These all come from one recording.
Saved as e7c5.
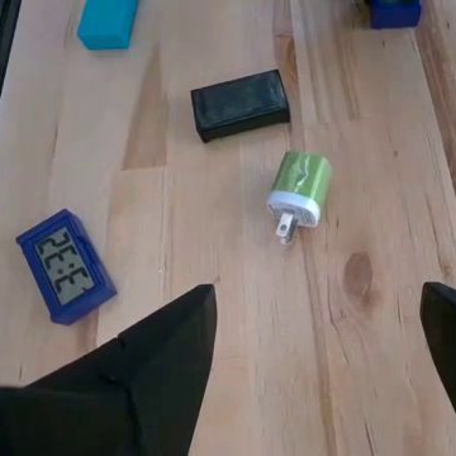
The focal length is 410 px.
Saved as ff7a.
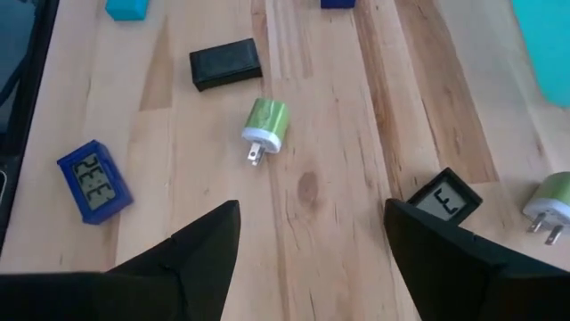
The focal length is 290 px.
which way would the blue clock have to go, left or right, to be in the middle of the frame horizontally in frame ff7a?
Right
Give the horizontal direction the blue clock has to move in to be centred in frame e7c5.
Right
